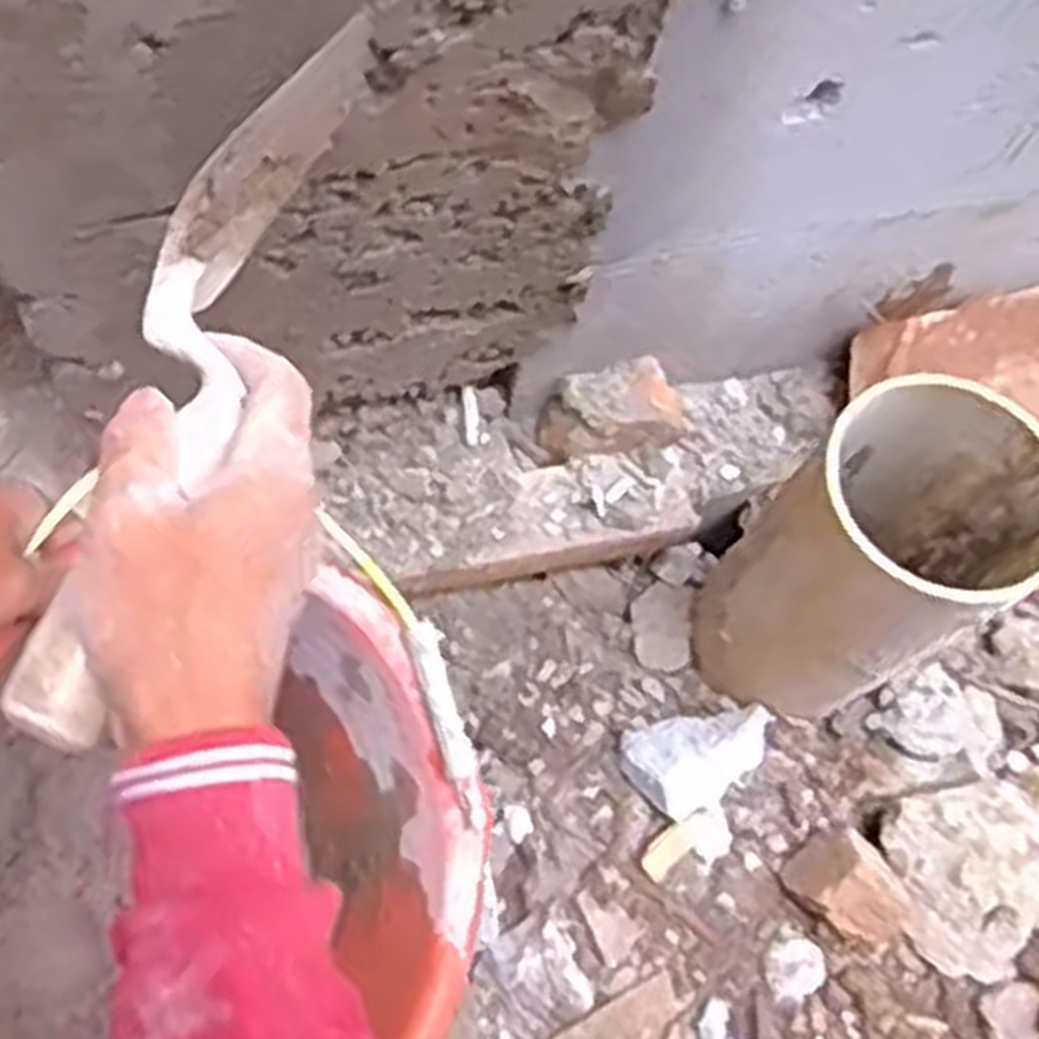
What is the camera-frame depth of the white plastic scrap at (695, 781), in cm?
76.4
